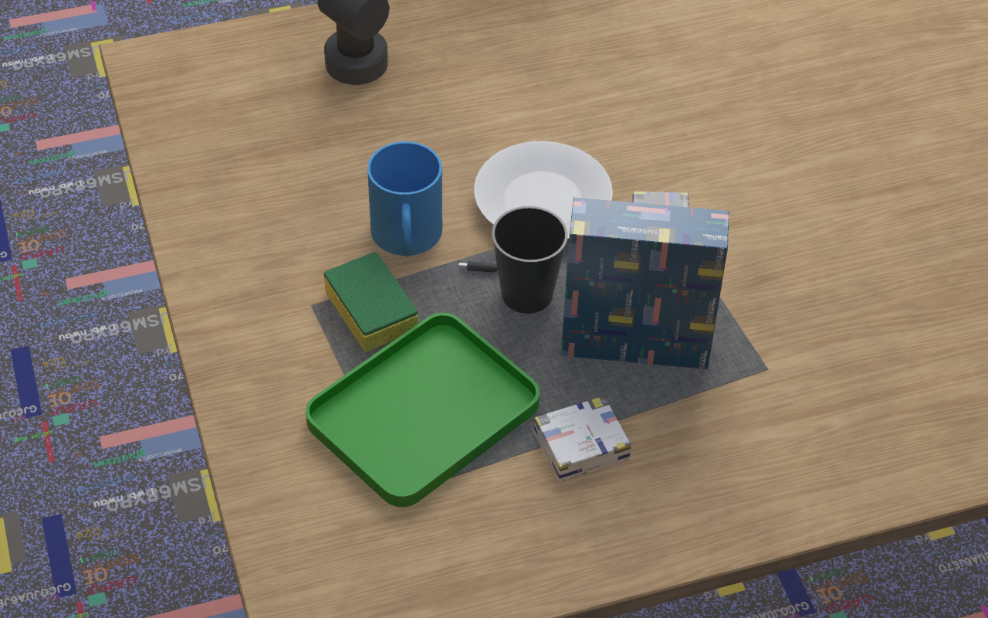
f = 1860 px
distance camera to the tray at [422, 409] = 2.08 m.
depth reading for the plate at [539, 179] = 2.31 m.
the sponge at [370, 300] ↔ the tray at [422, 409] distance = 0.15 m.
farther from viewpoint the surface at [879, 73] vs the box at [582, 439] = The surface at [879, 73].
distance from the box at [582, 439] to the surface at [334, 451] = 0.27 m.
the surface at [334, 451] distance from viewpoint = 2.04 m.
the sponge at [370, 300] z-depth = 2.14 m.
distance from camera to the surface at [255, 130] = 2.37 m.
